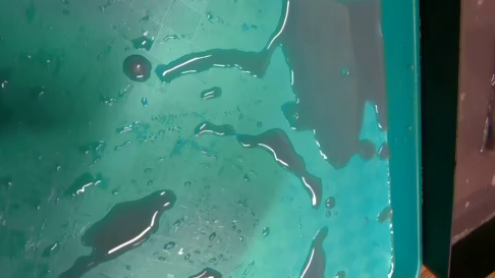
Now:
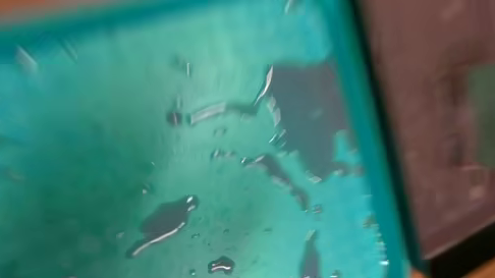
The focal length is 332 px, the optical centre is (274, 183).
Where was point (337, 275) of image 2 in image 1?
[340, 276]
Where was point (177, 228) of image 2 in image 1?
[144, 236]
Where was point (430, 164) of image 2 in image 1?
[459, 146]
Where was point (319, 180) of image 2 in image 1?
[336, 166]
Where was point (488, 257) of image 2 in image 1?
out of view
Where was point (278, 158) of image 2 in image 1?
[288, 136]
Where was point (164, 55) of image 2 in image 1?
out of view
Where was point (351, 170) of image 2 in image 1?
[375, 153]
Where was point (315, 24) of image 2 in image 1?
out of view
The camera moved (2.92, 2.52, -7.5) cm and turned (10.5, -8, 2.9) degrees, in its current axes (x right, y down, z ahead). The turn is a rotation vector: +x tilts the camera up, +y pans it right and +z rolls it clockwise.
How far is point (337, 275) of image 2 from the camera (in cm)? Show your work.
Same point in image 1: (340, 276)
Lens distortion: small
Without the rotation = (340, 276) rotated by (-10.5, 8, -2.9) degrees = (404, 346)
Parallax in y = 346 - 275 = 71 px
Pixels from centre = 346 - 183 = 163 px
Depth = (focal length * move down - pixels from centre * move ahead) / parallax = (332 * 2.52 - 163 * (-7.5)) / 71 = (836.64 - (-1222.5)) / 71 = 2059.14 / 71 = 29.0 cm
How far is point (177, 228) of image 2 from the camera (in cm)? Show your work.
Same point in image 1: (144, 236)
Lens distortion: small
Without the rotation = (144, 236) rotated by (-10.5, 8, -2.9) degrees = (195, 303)
Parallax in y = 303 - 228 = 75 px
Pixels from centre = 303 - 183 = 120 px
Depth = (focal length * move down - pixels from centre * move ahead) / parallax = (332 * 2.52 - 120 * (-7.5)) / 75 = (836.64 - (-900)) / 75 = 1736.64 / 75 = 23.2 cm
